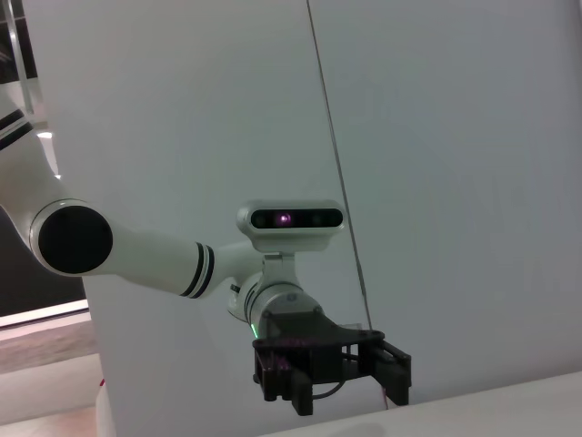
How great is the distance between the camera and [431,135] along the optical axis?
76.2 centimetres

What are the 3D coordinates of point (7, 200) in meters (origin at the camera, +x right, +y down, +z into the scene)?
(-0.219, -0.015, 0.421)

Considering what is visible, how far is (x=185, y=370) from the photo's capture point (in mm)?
751

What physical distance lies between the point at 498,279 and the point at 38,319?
376.3 centimetres

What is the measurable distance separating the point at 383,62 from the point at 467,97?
126 millimetres

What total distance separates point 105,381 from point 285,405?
24.5 centimetres

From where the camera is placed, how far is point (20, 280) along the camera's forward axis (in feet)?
12.498

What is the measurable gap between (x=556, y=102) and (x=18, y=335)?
380.2cm

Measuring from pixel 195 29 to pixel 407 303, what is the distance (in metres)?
0.474

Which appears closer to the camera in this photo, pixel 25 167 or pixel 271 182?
pixel 25 167

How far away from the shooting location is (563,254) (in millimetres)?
767

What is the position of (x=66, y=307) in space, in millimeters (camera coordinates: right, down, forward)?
(-1595, 599, 3846)

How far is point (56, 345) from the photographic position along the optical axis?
3.708 m

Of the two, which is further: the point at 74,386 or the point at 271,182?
the point at 74,386

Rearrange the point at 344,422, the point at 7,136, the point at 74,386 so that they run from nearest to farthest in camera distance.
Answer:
the point at 7,136 → the point at 344,422 → the point at 74,386

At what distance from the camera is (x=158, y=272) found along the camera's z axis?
47.6 centimetres

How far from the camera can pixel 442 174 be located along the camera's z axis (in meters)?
0.763

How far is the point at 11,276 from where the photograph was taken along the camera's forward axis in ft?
12.484

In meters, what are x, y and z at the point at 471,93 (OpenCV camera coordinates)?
(0.239, -0.175, 0.762)

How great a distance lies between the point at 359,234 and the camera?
76.0cm

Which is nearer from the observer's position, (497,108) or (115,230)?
(115,230)

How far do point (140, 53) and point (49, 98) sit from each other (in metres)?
0.136

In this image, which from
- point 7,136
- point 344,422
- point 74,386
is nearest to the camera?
point 7,136
